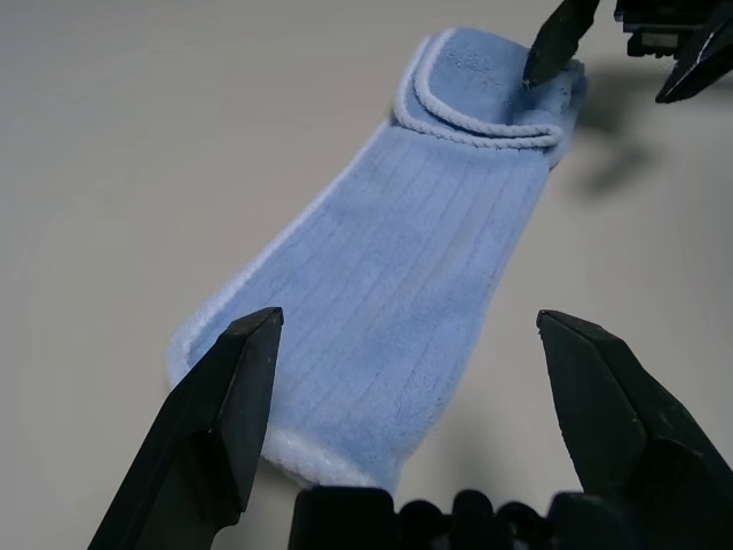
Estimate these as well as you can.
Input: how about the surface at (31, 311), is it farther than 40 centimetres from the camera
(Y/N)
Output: N
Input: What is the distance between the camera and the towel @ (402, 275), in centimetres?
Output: 20.2 centimetres
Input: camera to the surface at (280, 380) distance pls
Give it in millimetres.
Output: 167 millimetres
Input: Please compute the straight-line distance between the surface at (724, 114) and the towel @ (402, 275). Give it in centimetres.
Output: 27.1 centimetres
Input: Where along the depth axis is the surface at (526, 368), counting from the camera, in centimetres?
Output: 17.4 centimetres
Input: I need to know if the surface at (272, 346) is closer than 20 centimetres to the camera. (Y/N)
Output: Y
